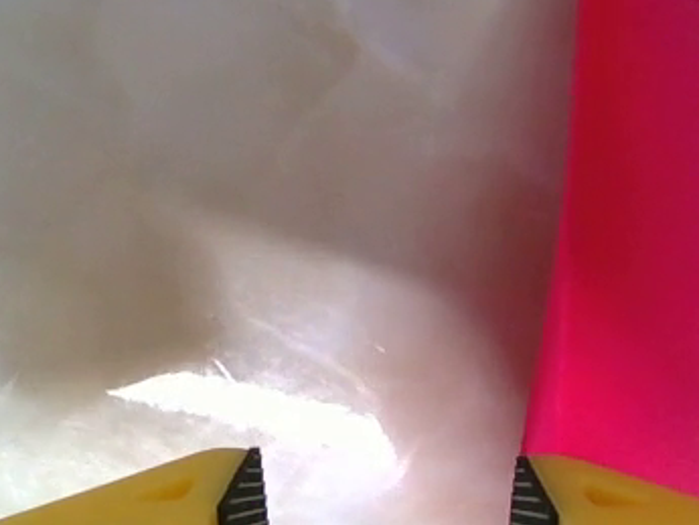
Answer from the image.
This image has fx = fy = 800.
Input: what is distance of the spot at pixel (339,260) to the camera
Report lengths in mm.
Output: Roughly 110 mm from the viewpoint.
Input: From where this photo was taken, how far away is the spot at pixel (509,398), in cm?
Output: That's 12.8 cm.
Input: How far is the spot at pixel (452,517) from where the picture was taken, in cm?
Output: Somewhere near 13.5 cm.
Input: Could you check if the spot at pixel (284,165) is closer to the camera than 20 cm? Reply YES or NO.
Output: YES.
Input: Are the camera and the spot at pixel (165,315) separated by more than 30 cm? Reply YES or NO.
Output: NO.
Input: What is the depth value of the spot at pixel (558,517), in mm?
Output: Somewhere near 77 mm.
